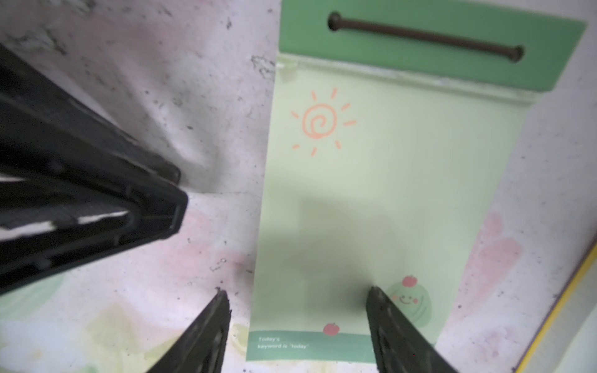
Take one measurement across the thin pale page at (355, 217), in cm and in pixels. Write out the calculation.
Physical size ≈ 9.0 cm
Edge pixels: (262, 207), (477, 231)
Size in pixels = √((477 − 262)² + (231 − 207)²) = 216 px
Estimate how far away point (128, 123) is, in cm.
8.1
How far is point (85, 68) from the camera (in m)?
0.075
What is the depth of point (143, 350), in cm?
11.2
